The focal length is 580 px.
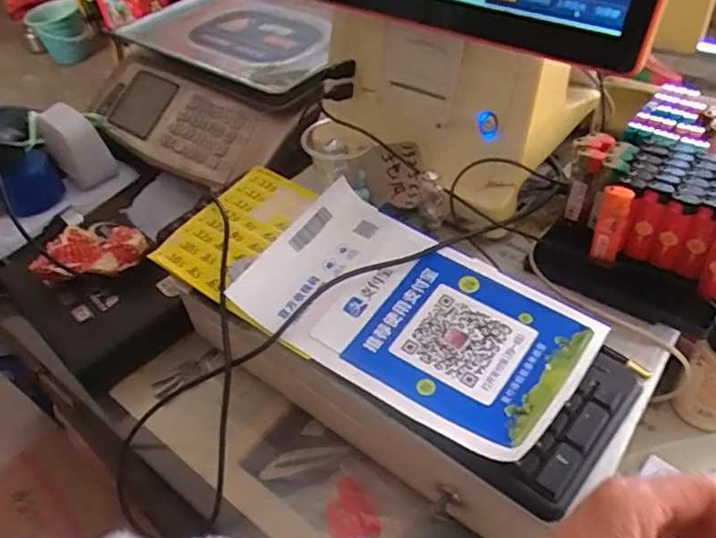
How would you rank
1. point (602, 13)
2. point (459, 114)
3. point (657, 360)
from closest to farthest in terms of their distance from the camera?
point (602, 13) < point (657, 360) < point (459, 114)

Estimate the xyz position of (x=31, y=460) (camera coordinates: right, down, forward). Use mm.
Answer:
(-851, 497, 1503)

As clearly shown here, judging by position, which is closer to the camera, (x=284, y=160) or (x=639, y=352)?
(x=639, y=352)

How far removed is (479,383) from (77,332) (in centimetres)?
42.2

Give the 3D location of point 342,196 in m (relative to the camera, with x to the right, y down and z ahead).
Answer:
(-0.014, -0.065, 0.511)

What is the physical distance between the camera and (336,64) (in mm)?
576

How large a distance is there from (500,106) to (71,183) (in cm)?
59.2

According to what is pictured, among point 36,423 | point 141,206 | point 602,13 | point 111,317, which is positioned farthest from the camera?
point 36,423

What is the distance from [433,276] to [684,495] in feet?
0.816

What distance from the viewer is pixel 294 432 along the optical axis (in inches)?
21.34

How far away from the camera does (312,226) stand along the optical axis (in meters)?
0.506

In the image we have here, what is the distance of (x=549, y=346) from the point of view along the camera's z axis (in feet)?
1.384

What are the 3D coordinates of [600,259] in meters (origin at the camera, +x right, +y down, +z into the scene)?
(0.201, -0.007, 0.478)

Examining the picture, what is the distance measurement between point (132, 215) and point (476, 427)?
0.567 meters

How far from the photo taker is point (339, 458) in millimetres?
513

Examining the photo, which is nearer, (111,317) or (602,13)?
(602,13)

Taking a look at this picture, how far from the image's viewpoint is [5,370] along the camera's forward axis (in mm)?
1293

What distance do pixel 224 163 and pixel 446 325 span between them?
38.2cm

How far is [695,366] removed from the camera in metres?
0.483

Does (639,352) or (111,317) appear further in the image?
(111,317)

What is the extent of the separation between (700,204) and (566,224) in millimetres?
125

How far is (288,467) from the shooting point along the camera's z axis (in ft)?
1.708

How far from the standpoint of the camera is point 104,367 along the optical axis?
0.581 m
